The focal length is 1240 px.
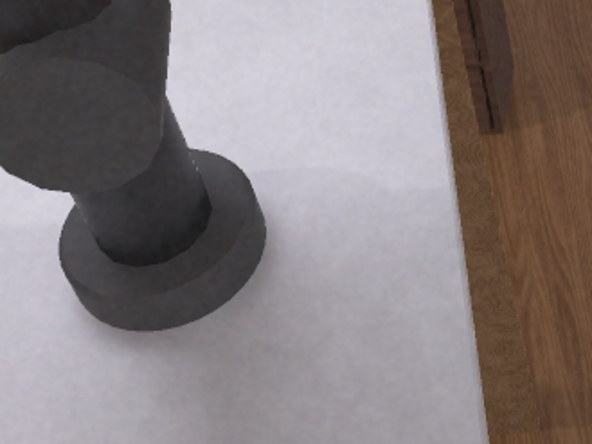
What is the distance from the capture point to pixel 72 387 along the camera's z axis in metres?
0.802

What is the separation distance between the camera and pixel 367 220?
839 millimetres

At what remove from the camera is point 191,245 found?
31.96 inches

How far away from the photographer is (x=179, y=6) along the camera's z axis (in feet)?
3.446

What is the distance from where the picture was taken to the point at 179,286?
0.791m

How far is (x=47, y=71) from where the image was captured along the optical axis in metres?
0.660

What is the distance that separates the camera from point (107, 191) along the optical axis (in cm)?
75.7
